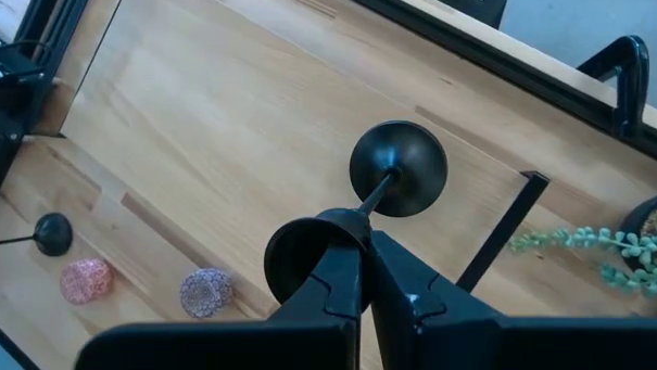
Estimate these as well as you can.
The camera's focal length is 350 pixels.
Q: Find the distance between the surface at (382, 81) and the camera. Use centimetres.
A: 41.1 centimetres
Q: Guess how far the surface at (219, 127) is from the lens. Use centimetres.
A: 31.4 centimetres
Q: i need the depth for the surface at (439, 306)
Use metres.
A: 0.061 metres
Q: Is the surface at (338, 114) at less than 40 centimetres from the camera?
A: Yes
